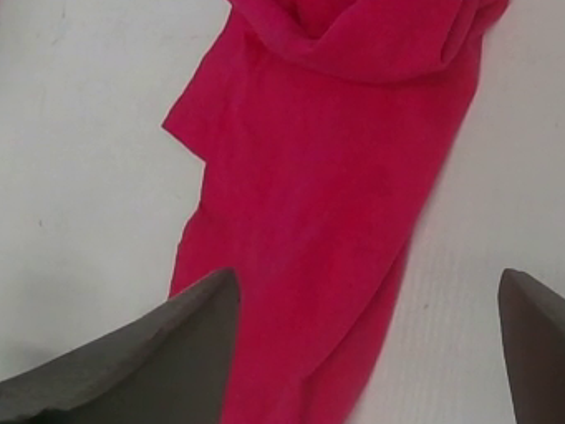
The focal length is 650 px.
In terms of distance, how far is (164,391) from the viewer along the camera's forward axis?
0.101m

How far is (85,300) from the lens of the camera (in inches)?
22.57

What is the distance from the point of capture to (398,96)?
41.5cm

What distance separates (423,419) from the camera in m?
0.391

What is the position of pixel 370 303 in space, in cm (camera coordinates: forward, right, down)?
(41.2, 5.7, 5.9)

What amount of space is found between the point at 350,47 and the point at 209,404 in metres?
0.284

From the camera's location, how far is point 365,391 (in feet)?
1.364

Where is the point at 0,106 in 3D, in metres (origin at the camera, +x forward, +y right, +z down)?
(0.685, -0.278, -0.105)

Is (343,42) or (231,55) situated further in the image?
(231,55)

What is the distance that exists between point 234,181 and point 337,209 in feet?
0.325

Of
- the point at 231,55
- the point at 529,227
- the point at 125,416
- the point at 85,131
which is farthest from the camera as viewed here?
the point at 85,131

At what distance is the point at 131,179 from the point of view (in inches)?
22.20

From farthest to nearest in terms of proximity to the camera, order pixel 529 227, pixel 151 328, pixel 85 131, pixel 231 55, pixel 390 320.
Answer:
pixel 85 131
pixel 231 55
pixel 390 320
pixel 529 227
pixel 151 328

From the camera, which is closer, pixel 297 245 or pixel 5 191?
pixel 297 245

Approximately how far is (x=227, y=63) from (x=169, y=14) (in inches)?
3.61

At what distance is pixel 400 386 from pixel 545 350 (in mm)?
311

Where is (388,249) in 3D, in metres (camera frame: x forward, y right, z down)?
(0.408, 0.068, 0.024)

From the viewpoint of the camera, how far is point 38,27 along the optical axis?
67.0 cm

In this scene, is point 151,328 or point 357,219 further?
point 357,219

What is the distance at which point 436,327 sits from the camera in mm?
395

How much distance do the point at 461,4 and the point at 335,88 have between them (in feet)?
0.346

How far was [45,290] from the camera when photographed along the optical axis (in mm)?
603

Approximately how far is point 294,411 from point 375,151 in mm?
173
